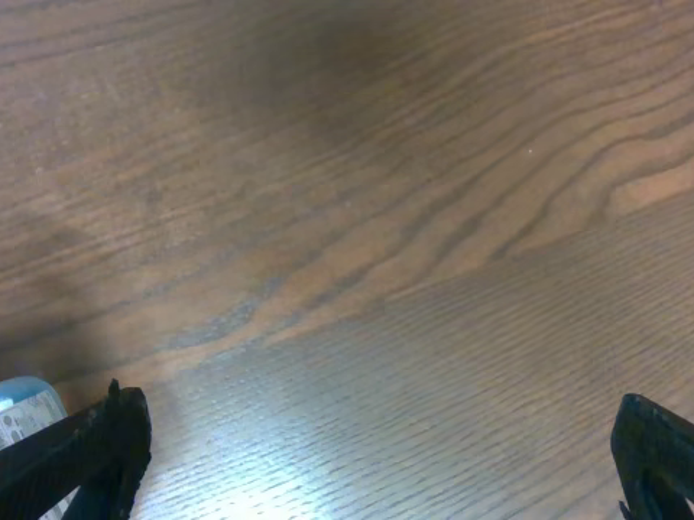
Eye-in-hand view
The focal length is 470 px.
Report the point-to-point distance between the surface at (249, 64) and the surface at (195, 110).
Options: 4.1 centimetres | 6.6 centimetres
4.1 centimetres
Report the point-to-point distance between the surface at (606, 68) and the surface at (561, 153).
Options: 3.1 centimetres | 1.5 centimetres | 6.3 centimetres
6.3 centimetres
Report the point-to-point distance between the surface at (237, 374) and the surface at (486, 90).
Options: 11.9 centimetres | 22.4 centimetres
22.4 centimetres
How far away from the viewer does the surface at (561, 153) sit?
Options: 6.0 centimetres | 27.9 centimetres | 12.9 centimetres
27.9 centimetres
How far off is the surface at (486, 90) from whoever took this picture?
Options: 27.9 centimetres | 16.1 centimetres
27.9 centimetres
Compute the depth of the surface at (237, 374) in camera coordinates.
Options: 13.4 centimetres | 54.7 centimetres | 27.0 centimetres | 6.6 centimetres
27.0 centimetres
